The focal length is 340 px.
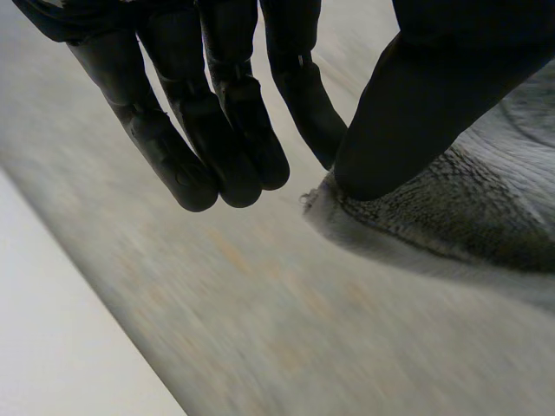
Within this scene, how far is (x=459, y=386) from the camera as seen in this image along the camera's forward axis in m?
0.47

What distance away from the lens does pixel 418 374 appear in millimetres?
477

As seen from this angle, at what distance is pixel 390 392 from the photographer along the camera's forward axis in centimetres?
47.9

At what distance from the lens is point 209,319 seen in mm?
499

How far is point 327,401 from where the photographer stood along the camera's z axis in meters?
0.48

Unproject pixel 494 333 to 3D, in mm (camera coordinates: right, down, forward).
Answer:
(302, 171, 470)

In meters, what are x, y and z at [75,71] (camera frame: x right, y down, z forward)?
(-0.330, -0.227, 0.549)

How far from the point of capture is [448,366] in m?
0.47

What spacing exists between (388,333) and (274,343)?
0.536 feet

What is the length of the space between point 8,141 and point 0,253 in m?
0.19

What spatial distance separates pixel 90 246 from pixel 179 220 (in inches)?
5.95

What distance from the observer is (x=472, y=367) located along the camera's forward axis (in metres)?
0.47

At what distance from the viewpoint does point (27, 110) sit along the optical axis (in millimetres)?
559

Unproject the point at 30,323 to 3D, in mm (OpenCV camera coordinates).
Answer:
(-371, 169, 505)

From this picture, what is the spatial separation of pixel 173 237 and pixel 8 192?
277 millimetres

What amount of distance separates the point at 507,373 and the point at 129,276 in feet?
1.83

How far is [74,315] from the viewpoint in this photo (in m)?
0.51

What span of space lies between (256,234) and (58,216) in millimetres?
324
